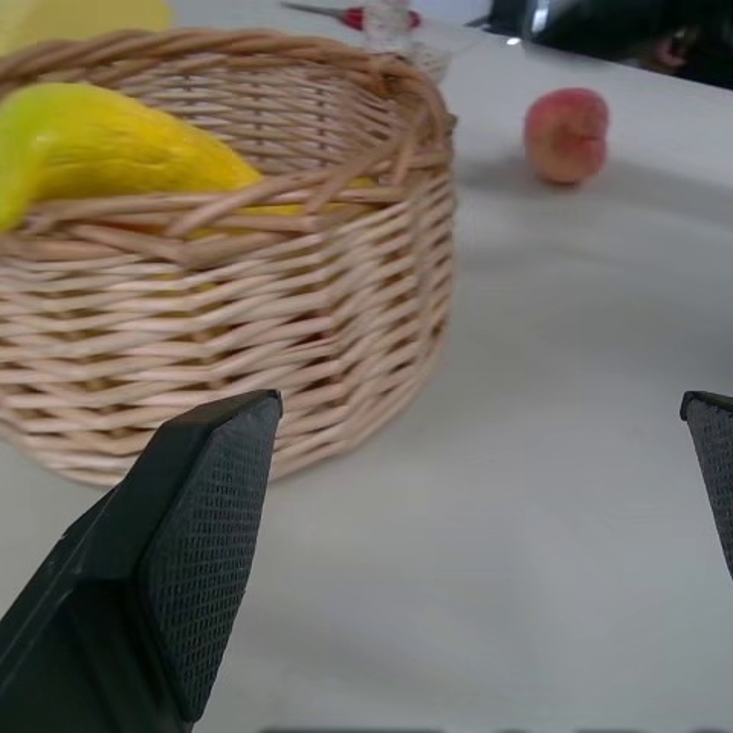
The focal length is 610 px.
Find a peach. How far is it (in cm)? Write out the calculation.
Location: (564, 135)
Endpoints: (566, 89), (566, 185)
Apparent size = 185 − 89 = 96 px
Physical size ≈ 6.0 cm
Depth = focal length × physical size ÷ apparent size = 610 × 6.0 ÷ 96 = 38.1 cm
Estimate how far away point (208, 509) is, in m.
0.073
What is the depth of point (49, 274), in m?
0.148
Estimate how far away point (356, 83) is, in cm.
26.5
